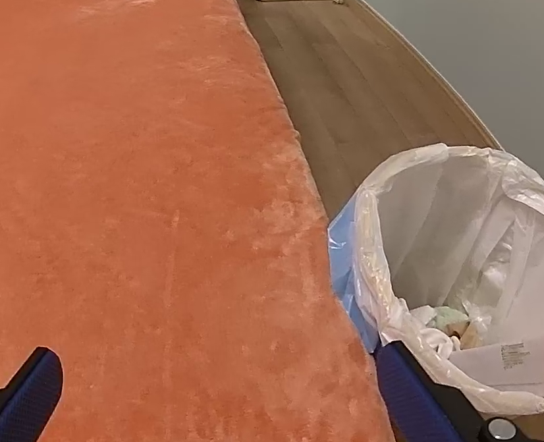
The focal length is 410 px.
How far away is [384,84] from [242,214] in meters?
1.23

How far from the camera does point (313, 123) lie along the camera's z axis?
120.0 cm

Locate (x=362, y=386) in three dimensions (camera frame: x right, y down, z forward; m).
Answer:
(0.064, 0.111, 0.256)

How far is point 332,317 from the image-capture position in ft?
0.94

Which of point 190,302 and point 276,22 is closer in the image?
point 190,302

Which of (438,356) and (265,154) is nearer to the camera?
(438,356)

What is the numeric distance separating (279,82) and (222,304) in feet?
3.87

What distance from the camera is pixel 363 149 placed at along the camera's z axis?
44.95 inches

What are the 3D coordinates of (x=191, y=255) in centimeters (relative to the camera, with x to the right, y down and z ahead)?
(-6.1, 2.7, 30.8)

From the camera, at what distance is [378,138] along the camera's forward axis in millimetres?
1180

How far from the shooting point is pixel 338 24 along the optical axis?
1677mm

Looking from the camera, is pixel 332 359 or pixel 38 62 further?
pixel 38 62

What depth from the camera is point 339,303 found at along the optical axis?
0.973 feet

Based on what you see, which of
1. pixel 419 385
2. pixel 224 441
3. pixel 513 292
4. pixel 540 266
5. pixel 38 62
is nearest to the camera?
pixel 419 385

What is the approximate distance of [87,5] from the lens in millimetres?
643

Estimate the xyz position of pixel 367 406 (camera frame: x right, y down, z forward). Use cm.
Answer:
(6.7, 12.2, 24.7)

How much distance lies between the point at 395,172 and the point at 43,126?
15.04 inches

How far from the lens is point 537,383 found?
0.22m

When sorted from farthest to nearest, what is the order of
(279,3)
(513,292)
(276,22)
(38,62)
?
(279,3)
(276,22)
(38,62)
(513,292)

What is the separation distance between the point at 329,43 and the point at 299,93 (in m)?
0.42

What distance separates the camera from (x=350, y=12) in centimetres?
177.8

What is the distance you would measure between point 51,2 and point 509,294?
94.6cm

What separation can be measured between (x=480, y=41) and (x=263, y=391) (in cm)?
125.2
